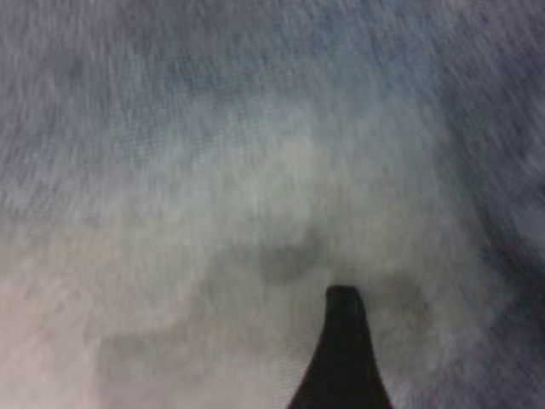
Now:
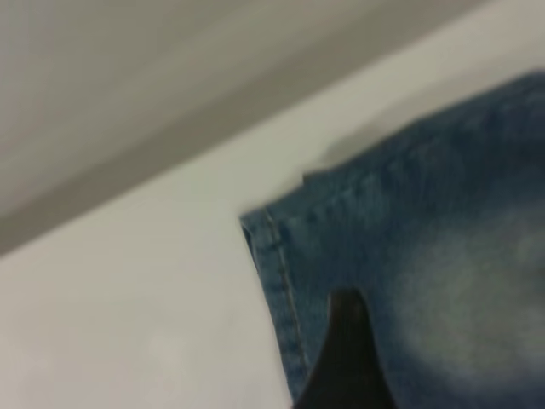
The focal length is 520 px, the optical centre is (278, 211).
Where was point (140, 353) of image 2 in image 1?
out of view
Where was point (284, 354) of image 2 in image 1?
out of view
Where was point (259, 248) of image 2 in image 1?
out of view
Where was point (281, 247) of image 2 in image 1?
out of view
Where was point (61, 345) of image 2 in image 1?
out of view
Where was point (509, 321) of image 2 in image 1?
out of view
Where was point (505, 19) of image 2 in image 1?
out of view
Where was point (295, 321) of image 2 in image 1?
out of view
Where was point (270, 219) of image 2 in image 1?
out of view
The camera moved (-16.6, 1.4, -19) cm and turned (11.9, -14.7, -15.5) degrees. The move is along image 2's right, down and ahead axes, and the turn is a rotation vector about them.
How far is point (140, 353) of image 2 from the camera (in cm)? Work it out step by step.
Same point in image 1: out of view, so can't triangulate
Depth ≈ 37.8 cm
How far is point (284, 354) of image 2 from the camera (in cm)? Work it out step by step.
Same point in image 1: out of view, so can't triangulate
Depth ≈ 35.4 cm
